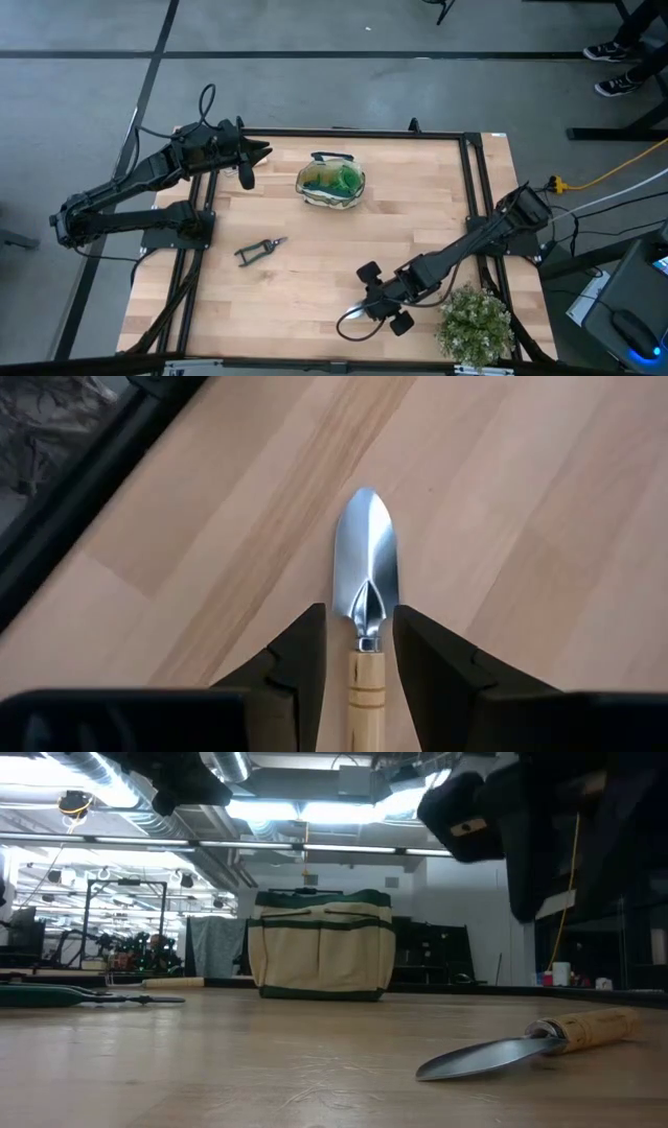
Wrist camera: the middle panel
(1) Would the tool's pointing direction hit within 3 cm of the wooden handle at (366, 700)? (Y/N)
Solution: N
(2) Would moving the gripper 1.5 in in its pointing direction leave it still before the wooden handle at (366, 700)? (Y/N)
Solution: N
